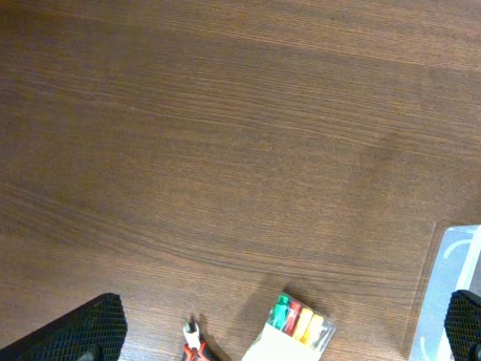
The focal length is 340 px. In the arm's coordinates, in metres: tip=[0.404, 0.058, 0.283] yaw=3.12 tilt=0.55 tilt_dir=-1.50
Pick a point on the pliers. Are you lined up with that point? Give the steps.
Pliers: pixel (197, 349)
Going straight down, the gripper lands at: (300, 243)
Offset right in the picture ≈ -0.113 m
Offset up in the picture ≈ -0.117 m
Picture right, in the arm's axes = (cos(yaw), sin(yaw)) = (cos(3.12), sin(3.12)) = (-1.000, 0.022)
Picture up, in the arm's axes = (-sin(yaw), cos(yaw)) = (-0.022, -1.000)
Move = offset right * picture right + offset up * picture up = -0.113 * (-1.000, 0.022) + (-0.117) * (-0.022, -1.000) = (0.116, 0.115) m
Goal = tip + move = (0.404, 0.058) + (0.116, 0.115) = (0.520, 0.173) m
Distance to move = sqrt(0.116^2 + 0.115^2) = 0.163 m
Lined up (within 0.02 m)? 0.163 >= 0.02, so no
